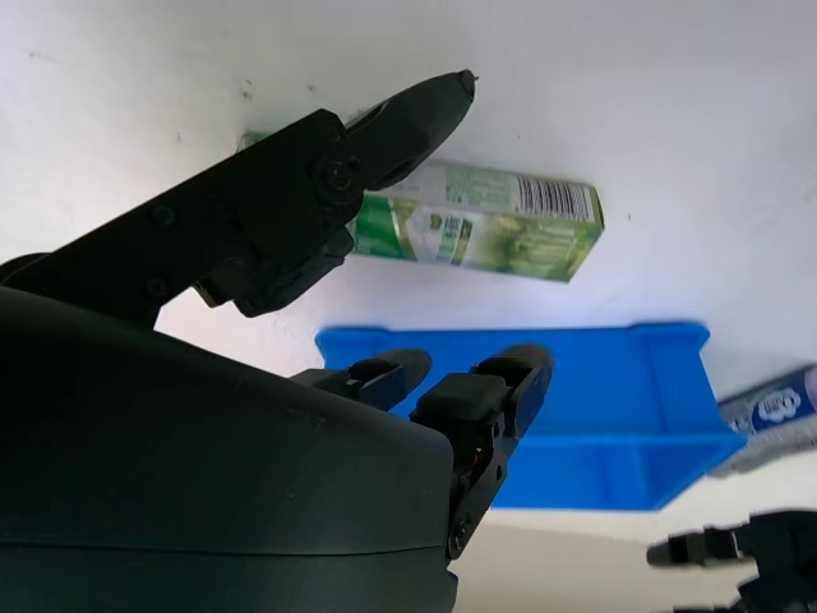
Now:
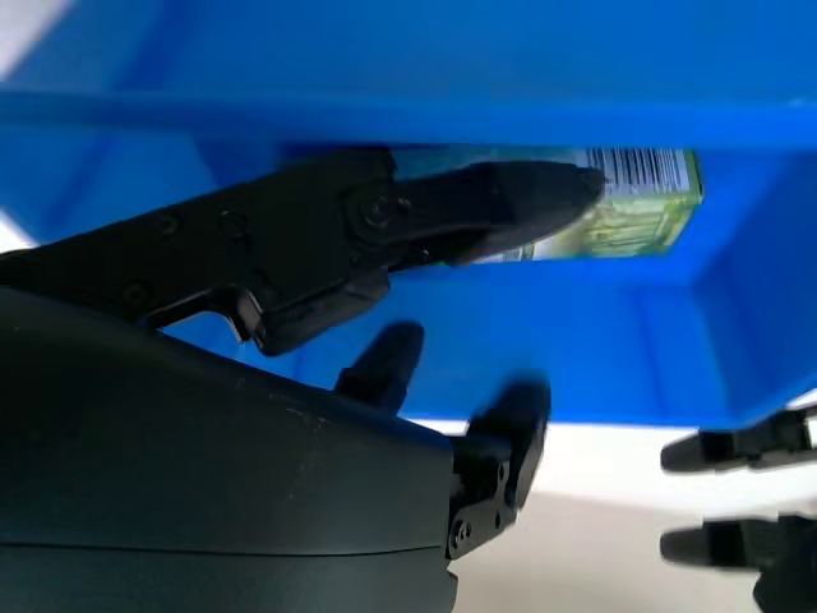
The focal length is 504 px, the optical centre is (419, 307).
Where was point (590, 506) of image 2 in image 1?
[621, 569]
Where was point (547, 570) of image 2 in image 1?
out of view
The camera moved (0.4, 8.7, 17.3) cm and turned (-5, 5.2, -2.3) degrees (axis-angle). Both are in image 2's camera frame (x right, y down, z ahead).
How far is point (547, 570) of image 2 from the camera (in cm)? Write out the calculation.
Match in image 1: out of view, so can't triangulate
Depth by eye ≈ 58.5 cm
